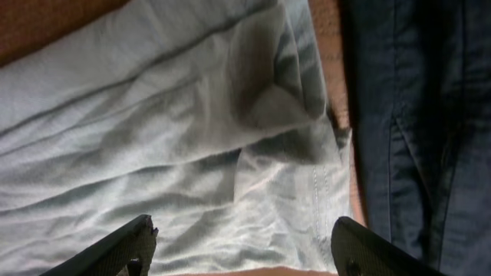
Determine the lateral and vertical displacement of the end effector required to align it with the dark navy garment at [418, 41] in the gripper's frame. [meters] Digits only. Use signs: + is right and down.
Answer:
0.067, -0.065
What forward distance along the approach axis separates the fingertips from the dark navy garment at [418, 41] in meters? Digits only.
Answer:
0.030
